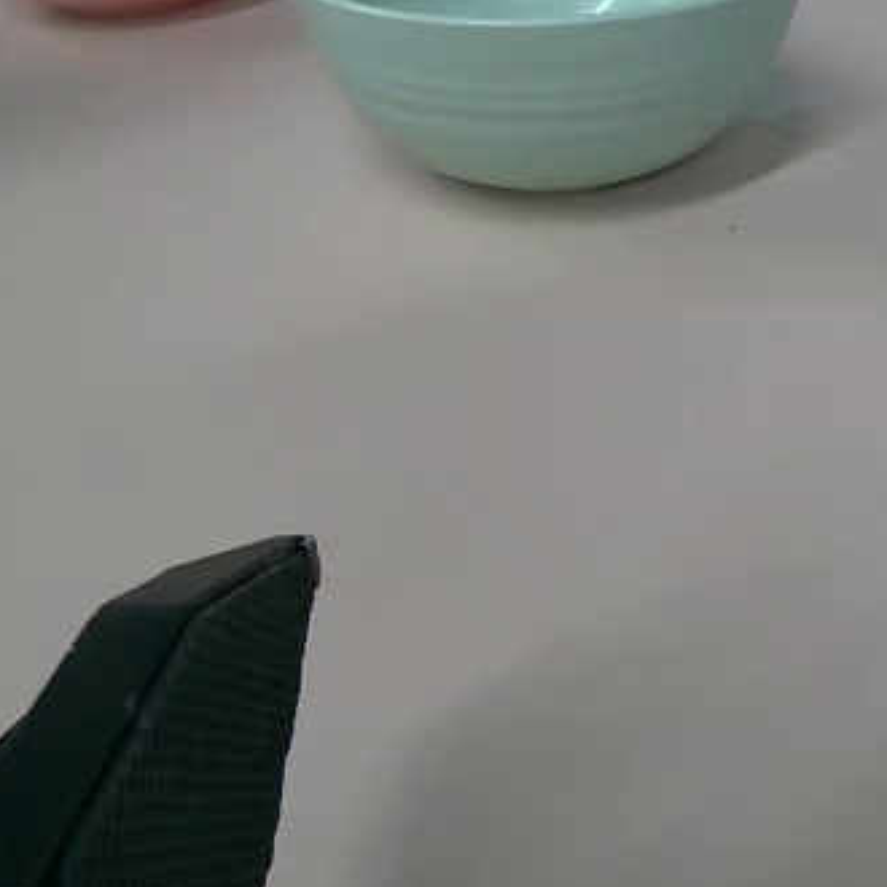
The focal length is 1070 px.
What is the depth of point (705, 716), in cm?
14.5
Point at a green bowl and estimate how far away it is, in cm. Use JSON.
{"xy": [493, 87], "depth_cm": 22.4}
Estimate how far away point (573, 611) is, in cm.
16.2
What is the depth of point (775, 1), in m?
0.238
